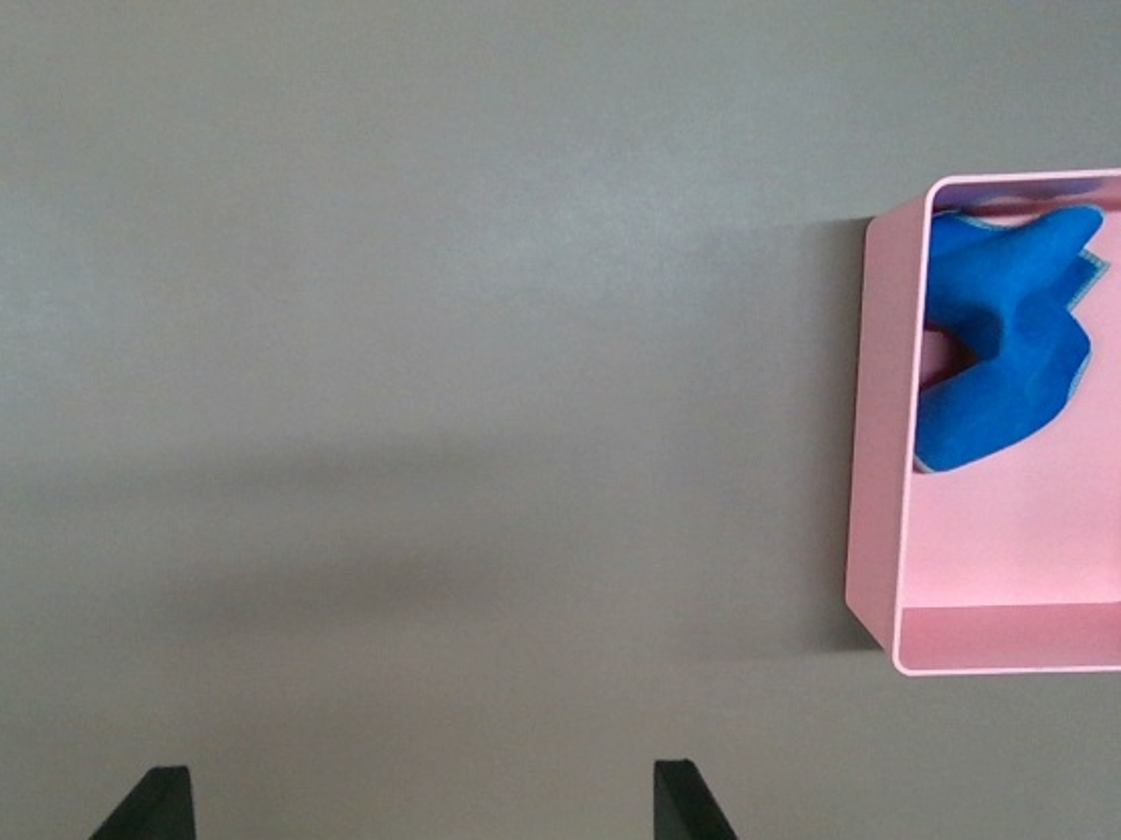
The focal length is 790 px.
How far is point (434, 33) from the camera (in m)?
0.553
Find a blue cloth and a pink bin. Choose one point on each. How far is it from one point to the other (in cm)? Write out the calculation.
Blue cloth: at (1006, 288), depth ≈ 50.4 cm
Pink bin: at (984, 565), depth ≈ 61.4 cm
Gap in the image plane ≈ 19.9 cm
Depth gap = 61.4 - 50.4 = 11.0 cm
Distance = sqrt(gap in the image plane^2 + depth gap^2) = sqrt(19.9^2 + 11.0^2) = 22.7 cm
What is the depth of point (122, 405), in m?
0.616
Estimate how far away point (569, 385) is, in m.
0.599
